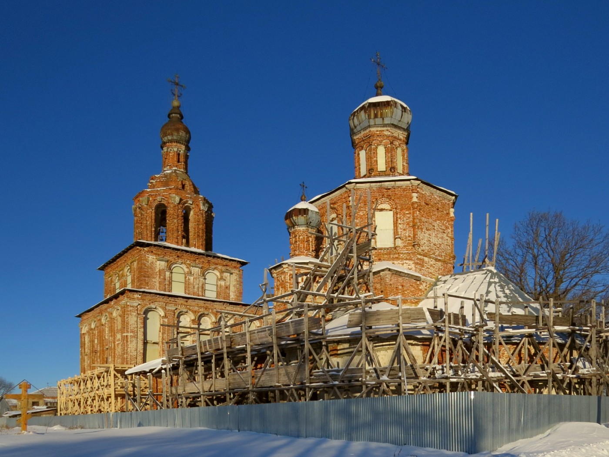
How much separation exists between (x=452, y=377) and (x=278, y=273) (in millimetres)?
12011

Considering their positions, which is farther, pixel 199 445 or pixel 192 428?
pixel 192 428

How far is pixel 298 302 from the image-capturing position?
21125mm

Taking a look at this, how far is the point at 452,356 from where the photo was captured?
1816cm

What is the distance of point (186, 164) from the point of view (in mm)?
33031

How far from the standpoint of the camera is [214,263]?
3134 centimetres

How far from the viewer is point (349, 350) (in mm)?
18328

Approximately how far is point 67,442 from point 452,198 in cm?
1569

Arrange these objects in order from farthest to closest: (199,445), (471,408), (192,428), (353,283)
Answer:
1. (353,283)
2. (192,428)
3. (199,445)
4. (471,408)

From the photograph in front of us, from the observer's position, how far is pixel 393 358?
16.3 metres

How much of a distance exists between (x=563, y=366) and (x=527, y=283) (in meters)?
11.5

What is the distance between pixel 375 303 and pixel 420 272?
3.37 m

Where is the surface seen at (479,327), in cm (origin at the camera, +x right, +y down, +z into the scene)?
(433, 245, 1708)

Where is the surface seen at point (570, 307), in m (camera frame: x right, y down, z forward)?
(7.23, 2.15, 18.75)

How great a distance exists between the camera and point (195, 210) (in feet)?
102

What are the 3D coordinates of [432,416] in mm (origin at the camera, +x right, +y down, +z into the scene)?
(2197, 3237, 11891)

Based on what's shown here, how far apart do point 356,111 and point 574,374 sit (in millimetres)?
12962

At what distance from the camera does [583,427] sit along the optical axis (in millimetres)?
14219

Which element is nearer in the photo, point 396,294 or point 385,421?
point 385,421

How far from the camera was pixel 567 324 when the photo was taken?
18391 mm

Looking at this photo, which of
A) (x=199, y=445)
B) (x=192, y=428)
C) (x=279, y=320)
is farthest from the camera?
(x=279, y=320)

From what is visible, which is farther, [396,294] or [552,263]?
[552,263]

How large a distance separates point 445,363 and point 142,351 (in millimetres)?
14688
